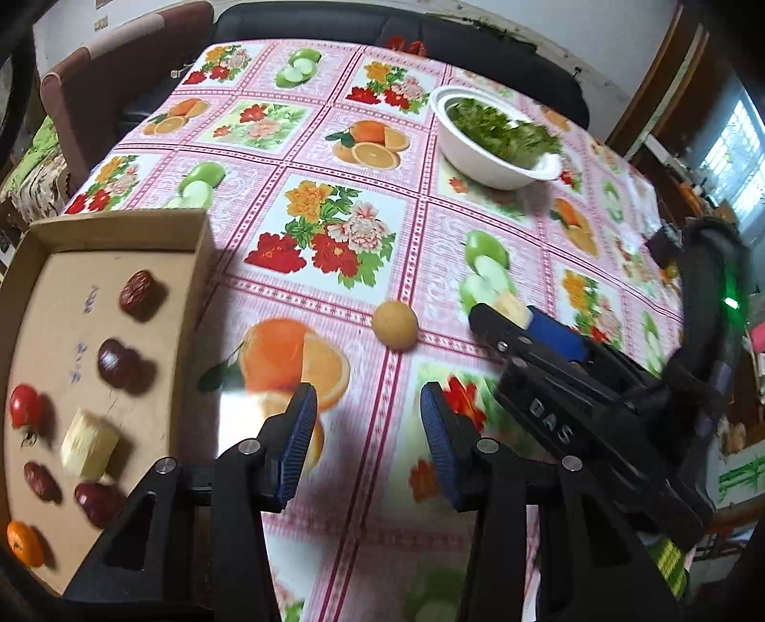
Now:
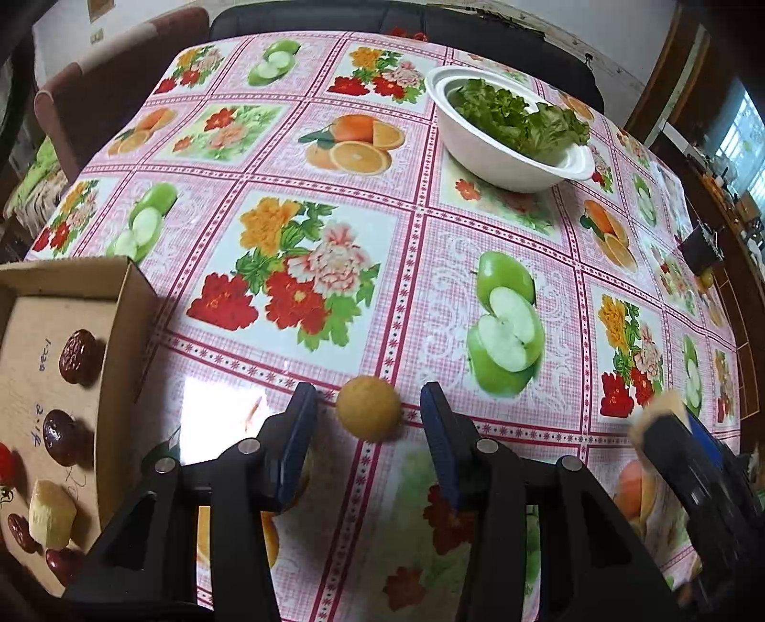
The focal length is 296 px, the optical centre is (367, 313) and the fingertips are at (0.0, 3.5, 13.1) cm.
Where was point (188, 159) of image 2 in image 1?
[229, 144]
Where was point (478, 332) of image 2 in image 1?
[467, 284]
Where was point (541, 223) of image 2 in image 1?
[515, 213]
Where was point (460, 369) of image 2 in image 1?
[455, 307]
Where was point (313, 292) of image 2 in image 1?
[348, 249]
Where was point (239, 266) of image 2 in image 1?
[288, 228]
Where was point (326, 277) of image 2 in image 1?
[357, 239]
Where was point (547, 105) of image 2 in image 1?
[525, 122]
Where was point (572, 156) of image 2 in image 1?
[543, 162]
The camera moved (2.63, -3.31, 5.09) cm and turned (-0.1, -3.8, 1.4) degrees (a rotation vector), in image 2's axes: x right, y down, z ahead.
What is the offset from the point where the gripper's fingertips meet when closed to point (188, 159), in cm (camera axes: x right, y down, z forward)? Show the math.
Match in image 1: (229, 144)
Lens distortion: too large to triangulate
Depth by eye: about 18.6 cm
Right of the camera: about -14.9 cm
Down from the camera: about -12.8 cm
Offset = (right, down, depth) - fingertips = (-14.9, -12.8, 18.6) - (0.0, 3.5, 13.1) = (-14.9, -16.3, 5.5) cm
Between the fingers? no
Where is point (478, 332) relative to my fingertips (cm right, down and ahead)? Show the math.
Match in image 1: (467, 284)
Lens distortion: small
Without the rotation = (467, 284) rotated by (0.1, 3.8, -1.4) degrees = (489, 280)
Shift in y = 280 - 332 = -52 px
Pixels from centre = 280 - 313 = -33 px
Depth = (focal length * move down - pixels from centre * move ahead) / shift = (296 * (-3.31) - (-33) * 5.09) / (-52) = (-979.76 - (-167.97)) / (-52) = -811.79 / (-52) = 15.6 cm
Right of the camera: about 6.1 cm
Down from the camera: about 1.0 cm
Offset = (right, down, depth) - fingertips = (6.1, 1.0, 15.6) - (0.0, 3.5, 13.1) = (6.1, -2.5, 2.5) cm
Between the fingers? no
